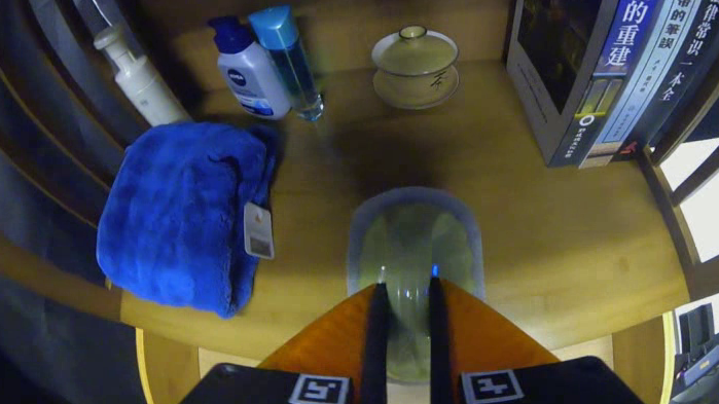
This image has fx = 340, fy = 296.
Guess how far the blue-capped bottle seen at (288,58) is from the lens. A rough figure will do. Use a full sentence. In this image, the depth of the blue-capped bottle seen at (288,58) is roughly 28 cm.
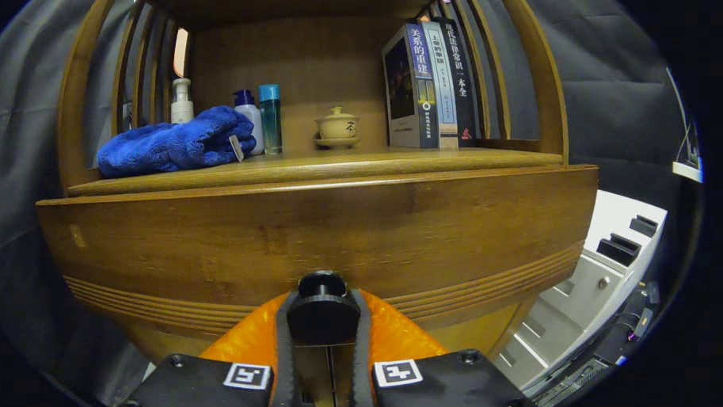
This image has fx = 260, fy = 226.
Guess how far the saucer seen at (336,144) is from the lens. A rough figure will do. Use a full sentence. In this image, the depth of the saucer seen at (336,144) is roughly 47 cm.
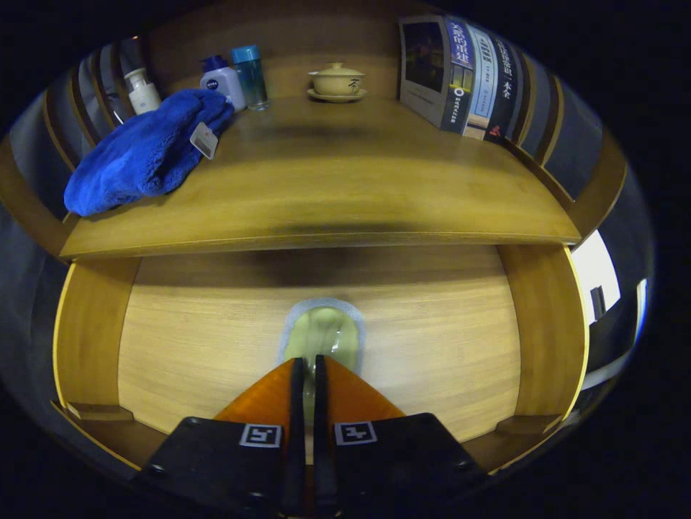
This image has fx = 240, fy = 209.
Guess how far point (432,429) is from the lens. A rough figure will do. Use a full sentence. In this image, the depth of point (432,429) is roughly 6 cm.
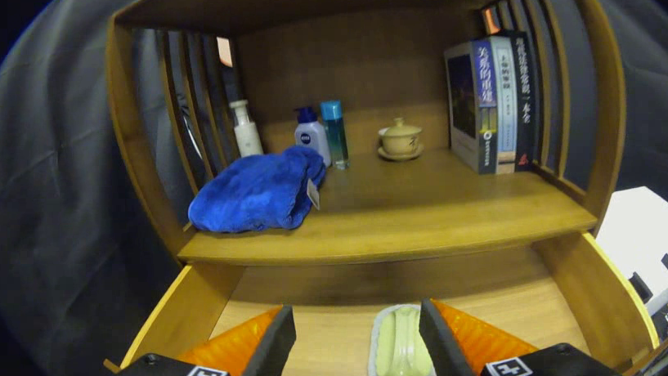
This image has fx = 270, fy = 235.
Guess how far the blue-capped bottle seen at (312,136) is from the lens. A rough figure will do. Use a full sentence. In this image, the depth of the blue-capped bottle seen at (312,136) is roughly 52 cm.
